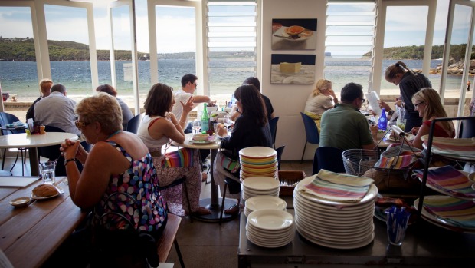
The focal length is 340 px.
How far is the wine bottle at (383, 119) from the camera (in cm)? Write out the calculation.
Edge pixels: (383, 108), (382, 130)
True size ≈ 25.7 cm
Size in the image = √((383 - 382)² + (130 - 108)²) = 22 px
Depth = focal length × true size / size in the image = 340 × 25.7 / 22 = 397.2 cm
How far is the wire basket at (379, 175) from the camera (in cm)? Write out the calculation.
Edge pixels: (342, 155), (418, 183)
True size ≈ 37.7 cm
Size in the image = √((418 - 342)² + (183 - 155)²) = 81 px
Depth = focal length × true size / size in the image = 340 × 37.7 / 81 = 158.2 cm
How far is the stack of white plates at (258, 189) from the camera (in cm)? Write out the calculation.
Edge pixels: (241, 189), (280, 184)
True size ≈ 20.3 cm
Size in the image = √((280 - 241)² + (189 - 184)²) = 39 px
Depth = focal length × true size / size in the image = 340 × 20.3 / 39 = 177.0 cm
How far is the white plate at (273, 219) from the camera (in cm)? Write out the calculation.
Edge pixels: (247, 219), (293, 219)
True size ≈ 19.0 cm
Size in the image = 293 - 247 = 46 px
Depth = focal length × true size / size in the image = 340 × 19.0 / 46 = 140.4 cm
